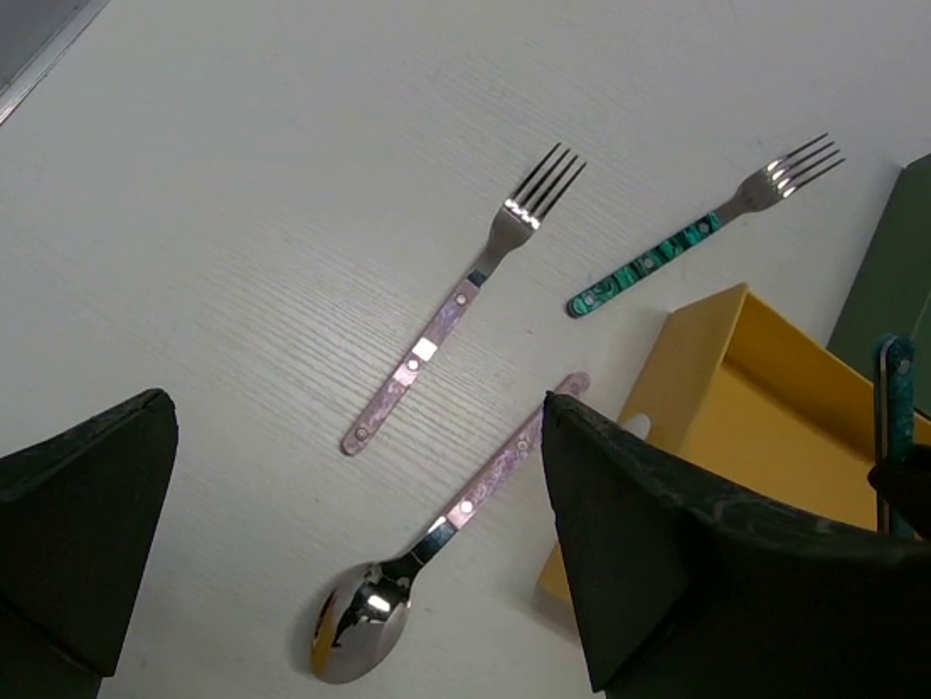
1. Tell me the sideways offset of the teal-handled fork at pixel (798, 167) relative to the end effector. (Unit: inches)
right by 11.2 inches
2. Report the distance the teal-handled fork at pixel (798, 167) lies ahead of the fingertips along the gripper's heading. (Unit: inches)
11.2 inches
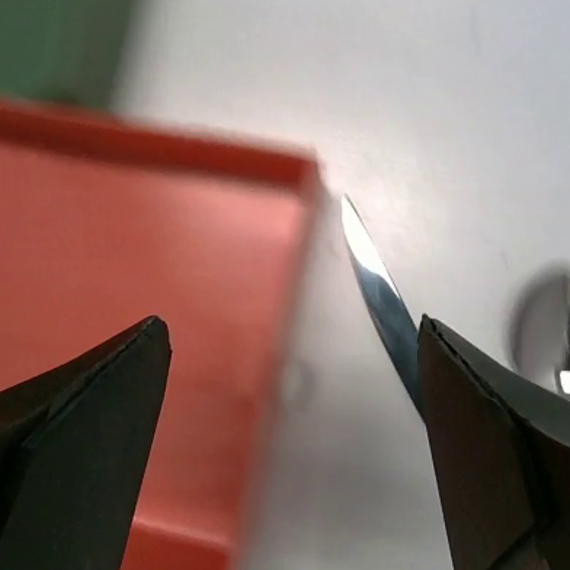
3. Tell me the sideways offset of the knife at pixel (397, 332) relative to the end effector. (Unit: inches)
right by 1.8 inches
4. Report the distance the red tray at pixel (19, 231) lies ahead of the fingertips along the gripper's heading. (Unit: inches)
4.3 inches
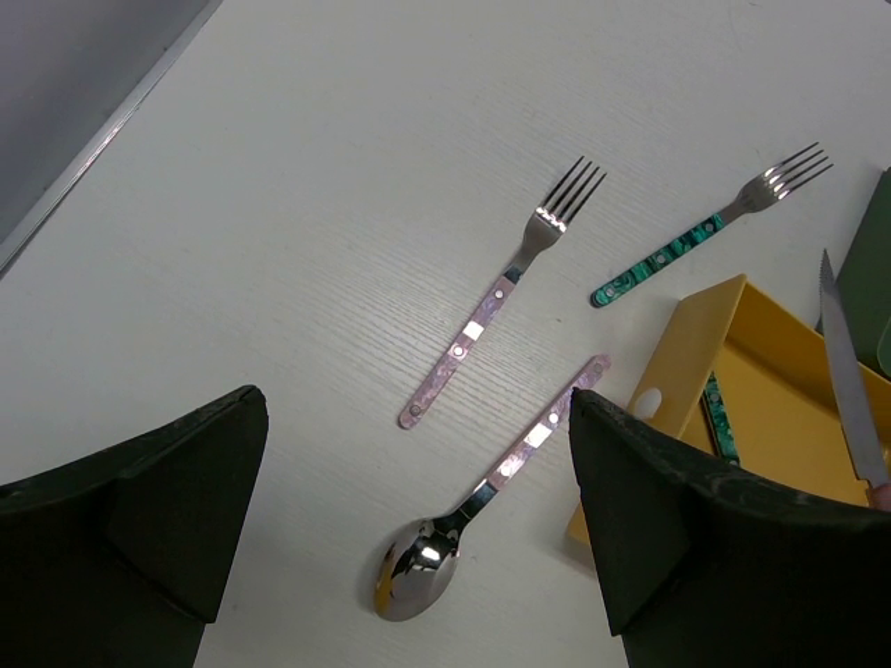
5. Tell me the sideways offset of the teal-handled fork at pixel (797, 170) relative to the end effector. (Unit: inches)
right by 11.2 inches
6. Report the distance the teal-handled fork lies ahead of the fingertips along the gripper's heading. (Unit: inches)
11.3 inches
